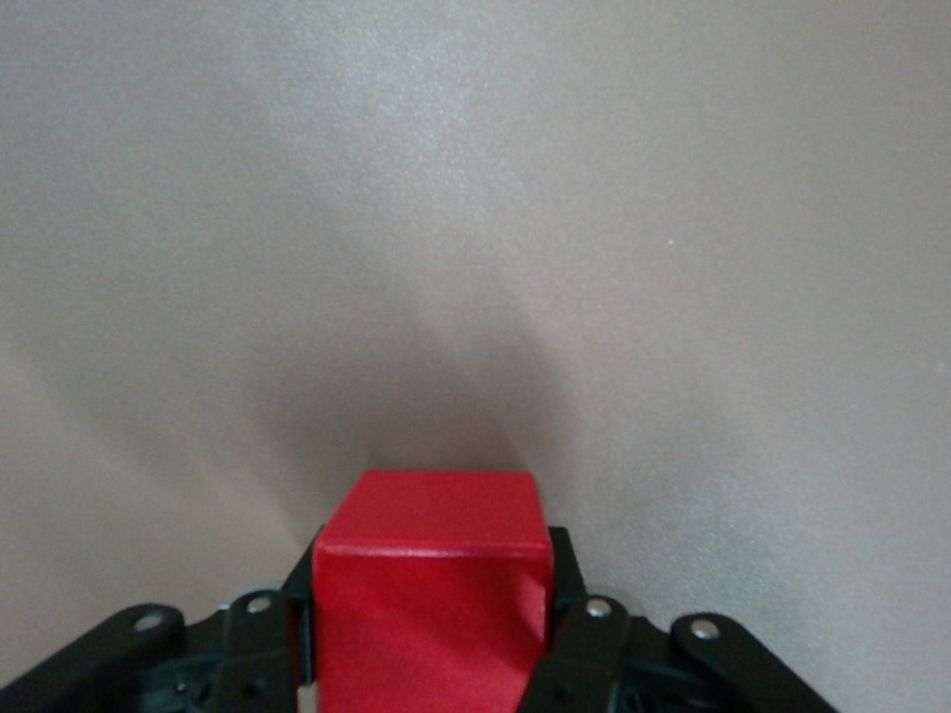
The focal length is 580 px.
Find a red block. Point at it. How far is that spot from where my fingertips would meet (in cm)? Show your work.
Where the fingertips would meet: pixel (443, 580), depth ~ 16.4 cm
Red block: pixel (434, 563), depth ~ 11.4 cm
Forward = object depth - fingertip depth = 11.4 - 16.4 = -5.0 cm
Right of the fingertips ~ 0.1 cm
Down from the fingertips ~ -2.2 cm
Distance = sqrt(forward**2 + right**2 + down**2) = sqrt((-5.0)**2 + 0.1**2 + (-2.2)**2) = 5.5 cm
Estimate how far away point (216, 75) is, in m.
0.154
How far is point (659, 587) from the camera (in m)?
0.173
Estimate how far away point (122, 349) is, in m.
0.166
